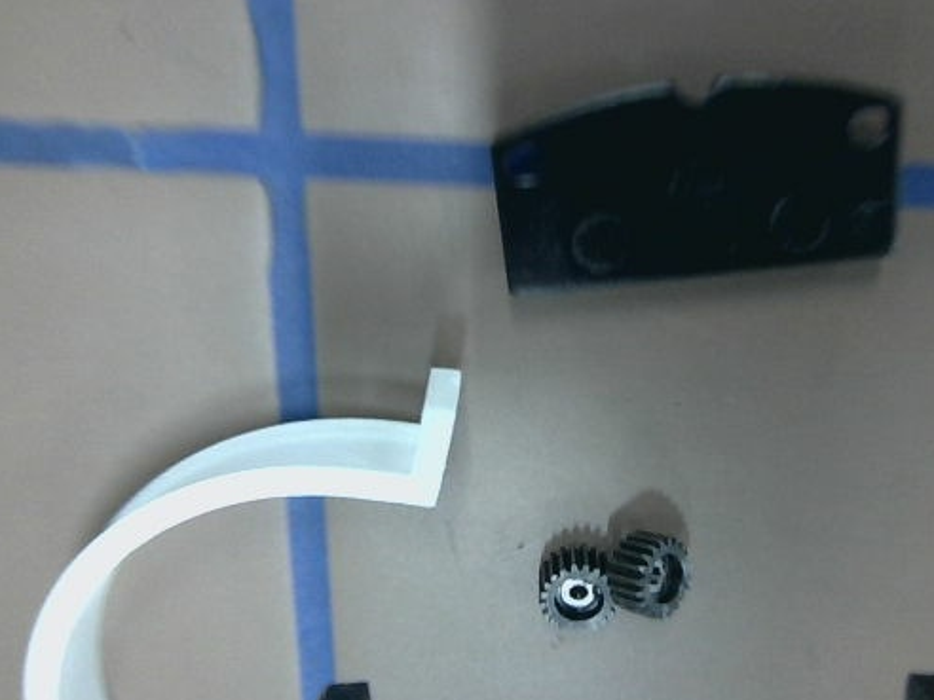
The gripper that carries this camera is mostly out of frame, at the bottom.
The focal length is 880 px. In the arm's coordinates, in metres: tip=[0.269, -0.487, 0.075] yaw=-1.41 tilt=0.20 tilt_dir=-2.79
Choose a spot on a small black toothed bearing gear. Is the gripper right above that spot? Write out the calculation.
Small black toothed bearing gear: pixel (646, 568)
Where the gripper would land: (601, 512)
Offset right in the picture ~ 0.010 m
Offset up in the picture ~ -0.011 m
Picture right, in the arm's axes = (cos(yaw), sin(yaw)) = (cos(-1.41), sin(-1.41)) = (0.160, -0.987)
Picture up, in the arm's axes = (-sin(yaw), cos(yaw)) = (0.987, 0.160)
Move = offset right * picture right + offset up * picture up = 0.010 * (0.160, -0.987) + (-0.011) * (0.987, 0.160) = (-0.009, -0.012) m
Goal = tip + move = (0.269, -0.487) + (-0.009, -0.012) = (0.260, -0.499) m
Distance to move = sqrt((-0.009)**2 + (-0.012)**2) = 0.015 m
Lined up (within 0.02 m)? 0.015 < 0.02, so yes
